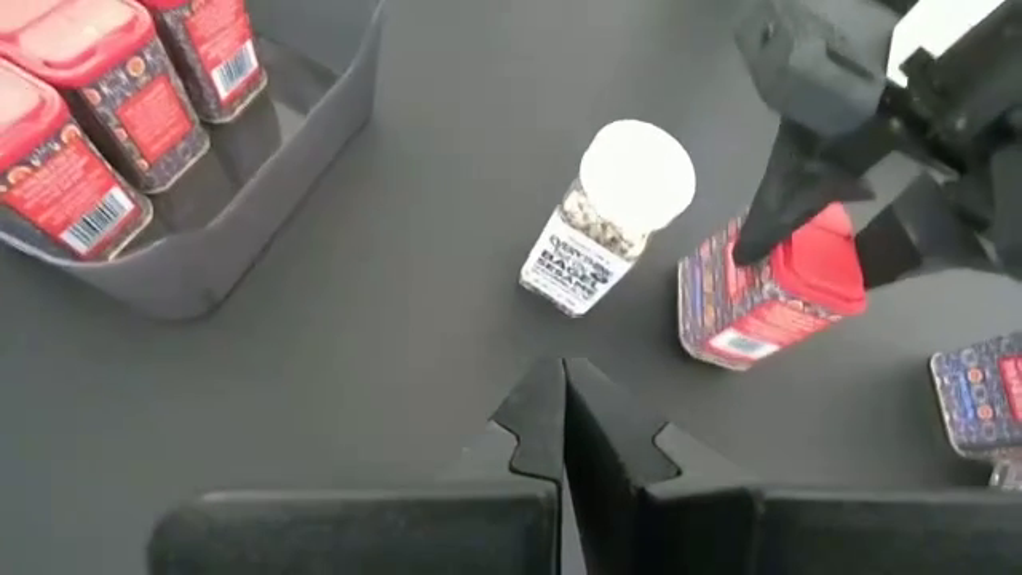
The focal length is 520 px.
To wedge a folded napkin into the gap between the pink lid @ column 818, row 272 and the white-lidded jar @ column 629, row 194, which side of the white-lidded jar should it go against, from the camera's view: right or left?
right

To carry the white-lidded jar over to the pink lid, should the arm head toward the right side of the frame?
yes

